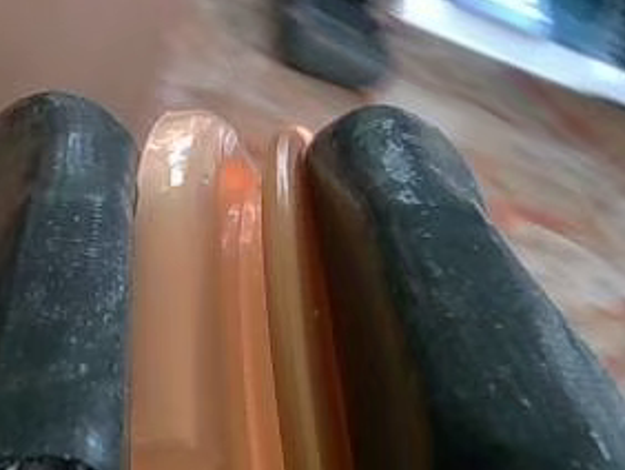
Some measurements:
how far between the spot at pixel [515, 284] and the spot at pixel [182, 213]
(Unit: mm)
Approximately 40 millimeters.
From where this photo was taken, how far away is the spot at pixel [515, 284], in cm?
Approximately 7.4 centimeters.
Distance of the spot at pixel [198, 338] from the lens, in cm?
Close to 8.7 centimeters.
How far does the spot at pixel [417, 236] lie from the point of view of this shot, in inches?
3.1 inches.
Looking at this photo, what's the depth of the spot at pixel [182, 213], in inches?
3.9 inches.
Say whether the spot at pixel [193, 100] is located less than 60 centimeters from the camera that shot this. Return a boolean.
True
